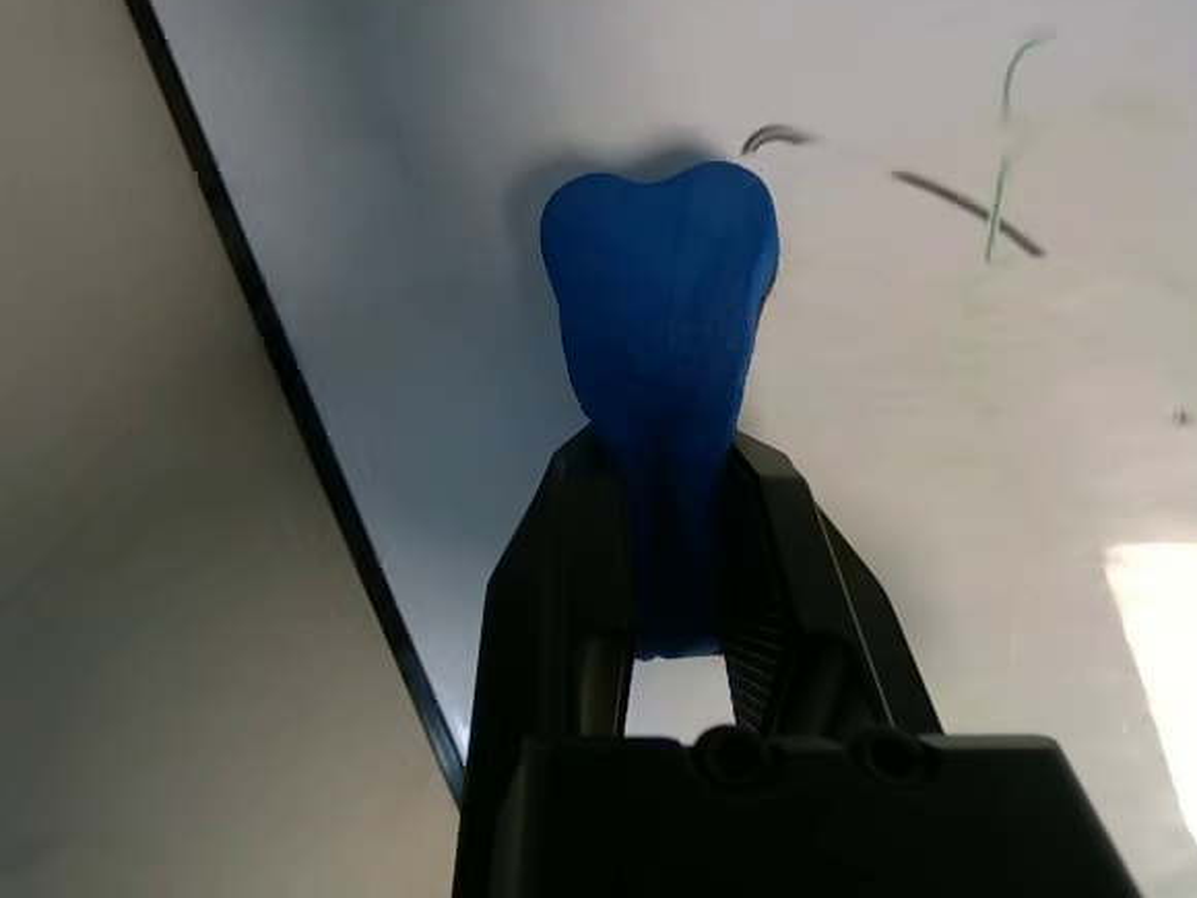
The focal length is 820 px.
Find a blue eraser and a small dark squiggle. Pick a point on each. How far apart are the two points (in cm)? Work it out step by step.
Blue eraser: at (663, 267), depth ≈ 12.3 cm
Small dark squiggle: at (915, 180), depth ≈ 13.9 cm
Gap in the image plane ≈ 4.7 cm
Depth gap = 13.9 - 12.3 = 1.6 cm
Distance = √(gap in the image plane² + depth gap²) = √(4.7² + 1.6²) = 5.0 cm
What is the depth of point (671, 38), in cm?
13.4
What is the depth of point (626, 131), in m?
0.14
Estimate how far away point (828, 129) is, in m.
0.14
